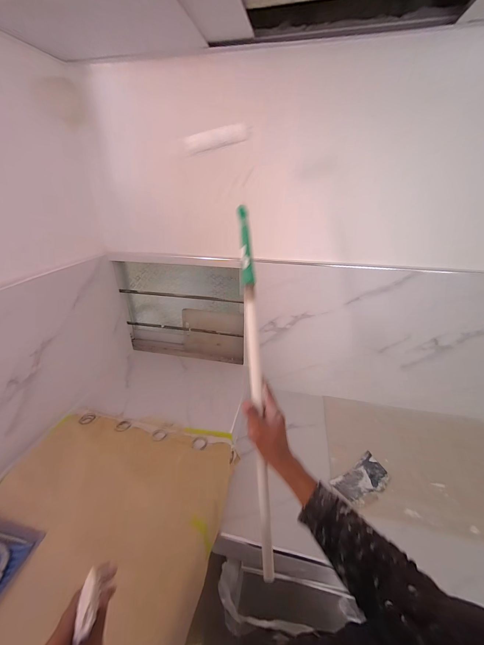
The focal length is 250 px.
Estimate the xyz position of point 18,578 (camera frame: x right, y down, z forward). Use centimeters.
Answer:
(-48.0, 55.2, 54.2)

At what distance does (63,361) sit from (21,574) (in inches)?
23.13

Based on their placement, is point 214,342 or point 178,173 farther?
point 214,342

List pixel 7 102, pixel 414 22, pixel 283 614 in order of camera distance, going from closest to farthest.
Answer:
pixel 414 22, pixel 7 102, pixel 283 614

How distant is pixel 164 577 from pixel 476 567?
0.918 meters

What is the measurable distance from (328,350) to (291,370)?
19.1 cm

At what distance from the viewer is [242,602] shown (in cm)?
116.7

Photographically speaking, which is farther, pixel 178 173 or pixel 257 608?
pixel 257 608

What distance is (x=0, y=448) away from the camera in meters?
0.736

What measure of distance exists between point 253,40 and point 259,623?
215.5 cm

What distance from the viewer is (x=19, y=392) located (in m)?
0.775

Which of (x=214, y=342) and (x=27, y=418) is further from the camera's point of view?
(x=214, y=342)

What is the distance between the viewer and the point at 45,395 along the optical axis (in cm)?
86.8

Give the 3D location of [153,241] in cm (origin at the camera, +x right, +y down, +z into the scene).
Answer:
(-37.6, -34.8, 107.7)

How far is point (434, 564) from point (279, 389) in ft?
2.468

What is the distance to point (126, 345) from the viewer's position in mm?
1274

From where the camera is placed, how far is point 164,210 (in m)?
1.042

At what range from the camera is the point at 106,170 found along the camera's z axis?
946 millimetres

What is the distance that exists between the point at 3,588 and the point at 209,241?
1.132 m

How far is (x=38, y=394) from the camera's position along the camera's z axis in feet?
2.765

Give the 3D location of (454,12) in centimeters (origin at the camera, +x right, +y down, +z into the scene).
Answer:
(50.3, -73.5, 59.8)

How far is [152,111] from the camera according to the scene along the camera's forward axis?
0.882m

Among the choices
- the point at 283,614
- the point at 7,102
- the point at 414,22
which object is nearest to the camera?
the point at 414,22
